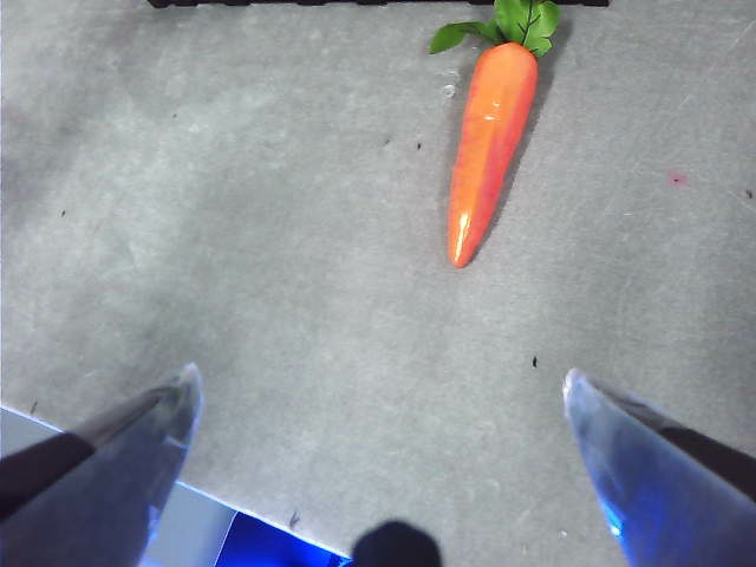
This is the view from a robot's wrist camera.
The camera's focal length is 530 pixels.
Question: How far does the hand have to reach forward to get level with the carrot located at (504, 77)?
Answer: 22.5 cm

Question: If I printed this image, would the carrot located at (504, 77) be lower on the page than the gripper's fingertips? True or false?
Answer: false

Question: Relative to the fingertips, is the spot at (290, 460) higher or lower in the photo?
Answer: lower

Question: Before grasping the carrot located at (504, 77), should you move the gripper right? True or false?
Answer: true

